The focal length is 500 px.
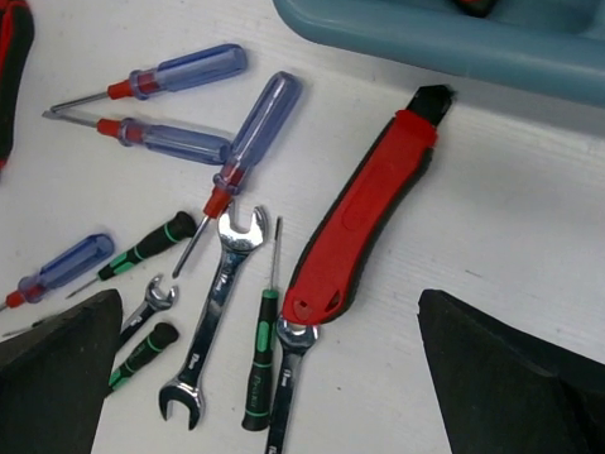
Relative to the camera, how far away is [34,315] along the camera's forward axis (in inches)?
16.31

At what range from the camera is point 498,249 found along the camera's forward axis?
276 millimetres

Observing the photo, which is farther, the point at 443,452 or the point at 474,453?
the point at 443,452

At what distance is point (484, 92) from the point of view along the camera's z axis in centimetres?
26.5

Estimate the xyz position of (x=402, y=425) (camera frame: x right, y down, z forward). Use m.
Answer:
(0.062, 0.123, 0.312)

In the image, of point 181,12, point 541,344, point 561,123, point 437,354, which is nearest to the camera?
point 541,344

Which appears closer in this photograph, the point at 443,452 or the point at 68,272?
the point at 443,452

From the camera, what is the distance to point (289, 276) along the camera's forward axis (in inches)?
12.71

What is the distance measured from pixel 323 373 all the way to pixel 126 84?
0.762ft

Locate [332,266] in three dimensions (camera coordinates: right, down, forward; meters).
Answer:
(0.017, 0.023, 0.290)

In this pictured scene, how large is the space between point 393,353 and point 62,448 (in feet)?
0.756

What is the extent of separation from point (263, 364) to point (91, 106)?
0.223m

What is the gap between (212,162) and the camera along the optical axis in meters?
0.320

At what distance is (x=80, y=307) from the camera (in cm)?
12.3

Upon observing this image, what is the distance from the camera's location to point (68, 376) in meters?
0.109

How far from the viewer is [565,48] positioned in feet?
0.565

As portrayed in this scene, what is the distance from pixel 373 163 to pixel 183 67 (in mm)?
137
